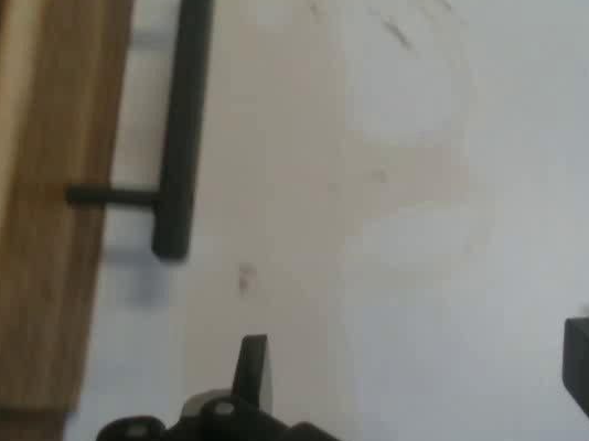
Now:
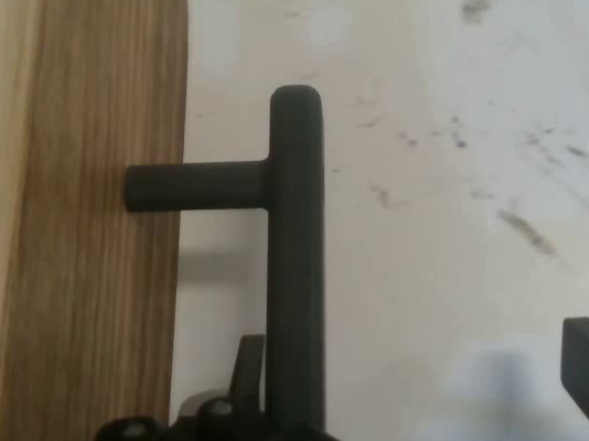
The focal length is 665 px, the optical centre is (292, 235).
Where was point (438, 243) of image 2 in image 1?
[349, 43]
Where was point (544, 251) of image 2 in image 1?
[410, 52]
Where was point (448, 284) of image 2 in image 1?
[352, 66]
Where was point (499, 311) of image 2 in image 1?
[379, 83]
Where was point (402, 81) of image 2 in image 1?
out of view
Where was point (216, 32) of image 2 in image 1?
out of view
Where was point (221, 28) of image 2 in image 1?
out of view
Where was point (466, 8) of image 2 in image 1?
out of view
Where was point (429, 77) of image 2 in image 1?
out of view
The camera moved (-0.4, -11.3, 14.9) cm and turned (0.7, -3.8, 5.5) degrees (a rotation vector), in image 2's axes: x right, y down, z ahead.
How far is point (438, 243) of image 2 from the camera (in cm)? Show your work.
In image 1: (349, 43)
Lens distortion: small
Corrected for the turn = (349, 43) rotated by (-0.7, 3.8, -5.5) degrees = (375, 44)
Shift in y = 44 − 243 = -199 px
Pixels from centre = 44 − 235 = -191 px
Depth = (focal length × move down − pixels from centre × move ahead) / shift = (665 × (-11.3) − (-191) × 14.9) / (-199) = (-7514.5 − (-2845.9)) / (-199) = -4668.6 / (-199) = 23.5 cm
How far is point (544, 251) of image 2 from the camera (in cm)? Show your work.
In image 1: (410, 52)
Lens distortion: small
Corrected for the turn = (410, 52) rotated by (-0.7, 3.8, -5.5) degrees = (438, 46)
Shift in y = 46 − 251 = -205 px
Pixels from centre = 46 − 235 = -189 px
Depth = (focal length × move down − pixels from centre × move ahead) / shift = (665 × (-11.3) − (-189) × 14.9) / (-205) = (-7514.5 − (-2816.1)) / (-205) = -4698.4 / (-205) = 22.9 cm
